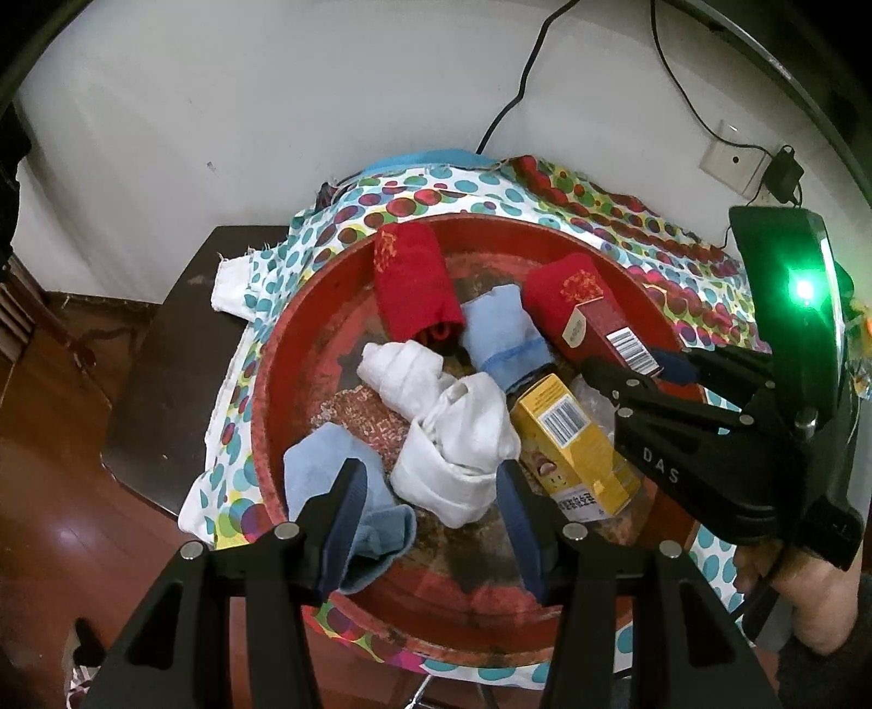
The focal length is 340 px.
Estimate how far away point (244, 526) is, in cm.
18.1
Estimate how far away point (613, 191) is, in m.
0.356
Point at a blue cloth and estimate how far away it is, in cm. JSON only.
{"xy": [501, 338], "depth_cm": 20.8}
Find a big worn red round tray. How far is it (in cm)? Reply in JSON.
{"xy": [455, 601], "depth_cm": 16.9}
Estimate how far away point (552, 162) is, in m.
0.346
